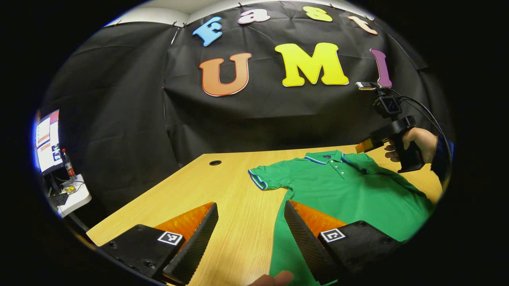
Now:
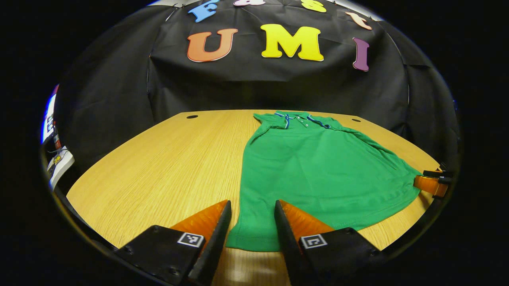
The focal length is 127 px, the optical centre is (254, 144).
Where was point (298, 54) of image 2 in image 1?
[321, 79]
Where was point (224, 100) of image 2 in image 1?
[249, 140]
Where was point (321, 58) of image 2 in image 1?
[346, 81]
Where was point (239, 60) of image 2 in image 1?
[259, 92]
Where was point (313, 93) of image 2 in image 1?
[344, 125]
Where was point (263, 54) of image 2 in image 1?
[284, 82]
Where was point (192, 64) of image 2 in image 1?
[210, 98]
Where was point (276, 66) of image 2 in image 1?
[300, 96]
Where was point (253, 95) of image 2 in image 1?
[280, 134]
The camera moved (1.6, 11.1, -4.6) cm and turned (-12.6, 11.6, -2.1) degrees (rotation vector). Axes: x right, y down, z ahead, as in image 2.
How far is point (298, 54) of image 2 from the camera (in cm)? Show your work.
In image 1: (321, 79)
Lens distortion: too large to triangulate
Depth by eye ≈ 49.8 cm
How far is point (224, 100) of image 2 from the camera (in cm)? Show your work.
In image 1: (249, 140)
Lens distortion: too large to triangulate
Depth by eye ≈ 64.8 cm
